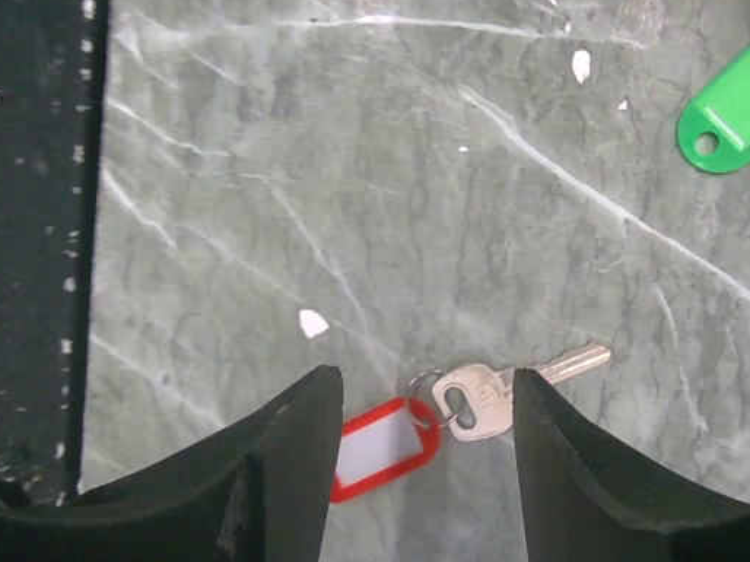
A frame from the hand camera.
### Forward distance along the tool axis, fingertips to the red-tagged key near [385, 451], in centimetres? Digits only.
1.1

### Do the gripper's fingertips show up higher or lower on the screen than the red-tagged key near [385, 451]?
higher

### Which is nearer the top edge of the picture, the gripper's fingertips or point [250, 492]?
the gripper's fingertips

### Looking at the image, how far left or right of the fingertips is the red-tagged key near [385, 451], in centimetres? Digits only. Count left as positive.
1.3

